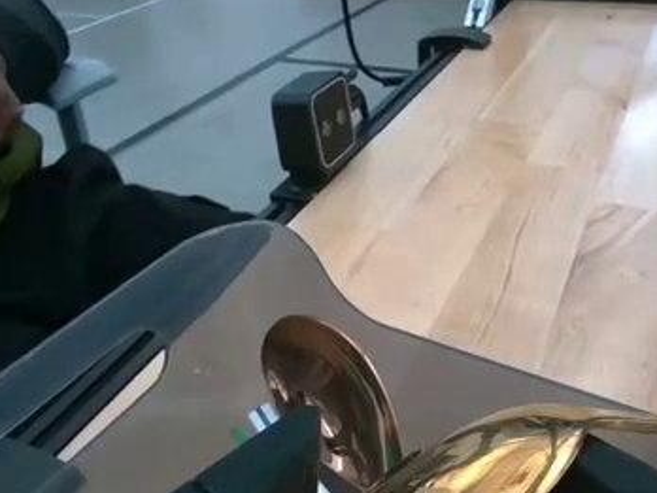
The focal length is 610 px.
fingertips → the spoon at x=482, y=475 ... 19 millimeters.
